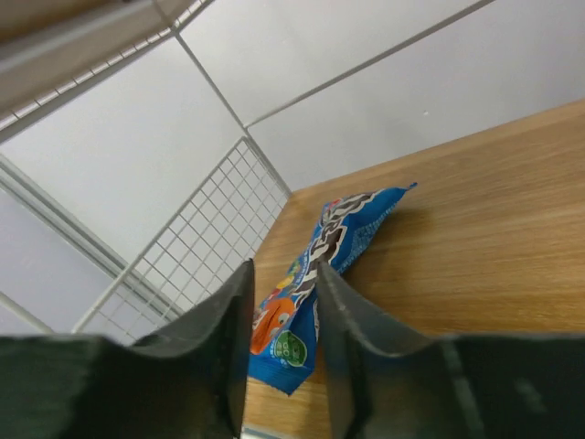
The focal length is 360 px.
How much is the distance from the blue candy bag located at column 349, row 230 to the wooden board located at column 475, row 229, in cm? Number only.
5.9

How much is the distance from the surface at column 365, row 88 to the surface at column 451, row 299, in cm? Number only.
30.8

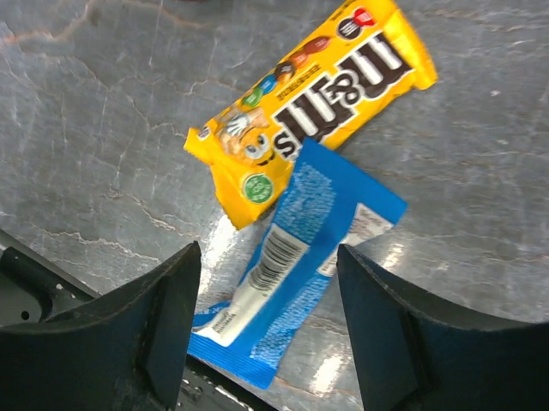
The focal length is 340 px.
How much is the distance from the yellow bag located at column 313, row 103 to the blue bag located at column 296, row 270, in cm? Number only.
8.5

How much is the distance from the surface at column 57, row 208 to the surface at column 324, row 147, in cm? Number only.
18.4

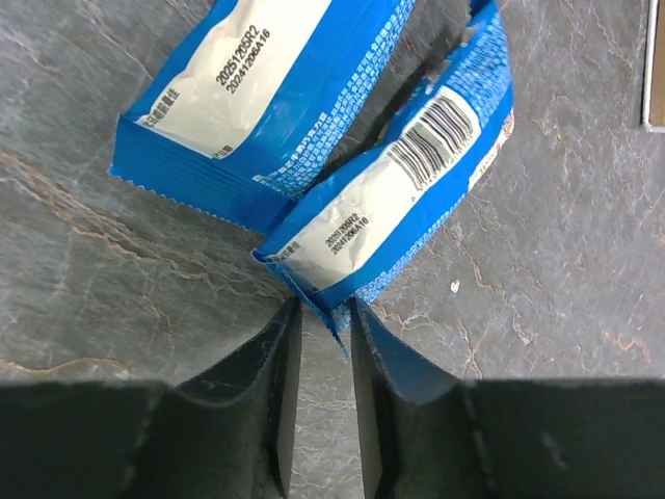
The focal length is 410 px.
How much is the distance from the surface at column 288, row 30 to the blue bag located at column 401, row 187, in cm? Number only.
5.4

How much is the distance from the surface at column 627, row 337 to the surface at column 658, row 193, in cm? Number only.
14.9

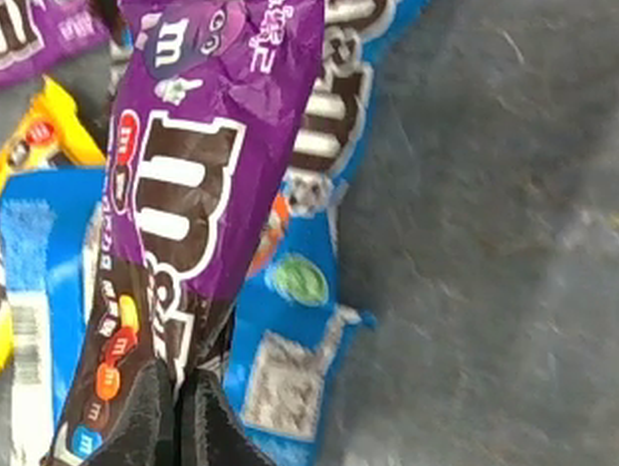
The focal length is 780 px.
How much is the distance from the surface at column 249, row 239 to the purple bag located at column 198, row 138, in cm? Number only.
2.0

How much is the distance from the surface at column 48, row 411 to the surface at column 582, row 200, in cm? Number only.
17.1

